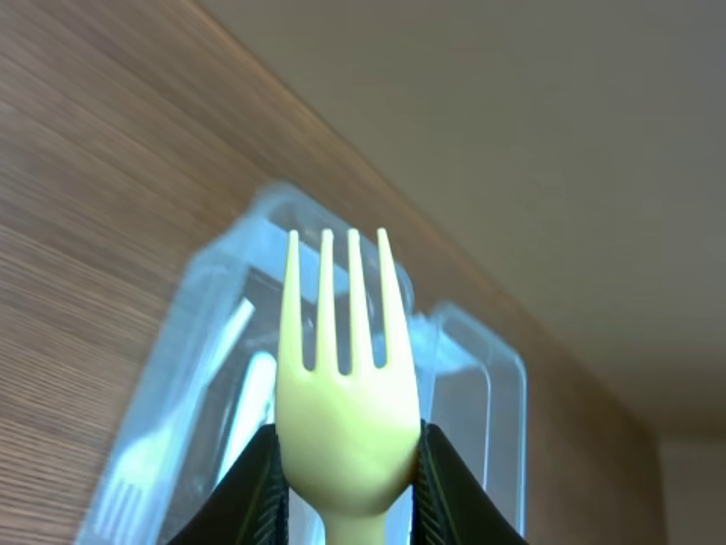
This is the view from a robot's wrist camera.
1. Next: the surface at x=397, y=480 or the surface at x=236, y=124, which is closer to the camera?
surface at x=397, y=480
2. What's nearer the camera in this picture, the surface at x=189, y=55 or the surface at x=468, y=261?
surface at x=189, y=55
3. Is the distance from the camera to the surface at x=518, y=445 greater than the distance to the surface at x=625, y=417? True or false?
False
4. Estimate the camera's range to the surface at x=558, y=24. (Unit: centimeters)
35.7
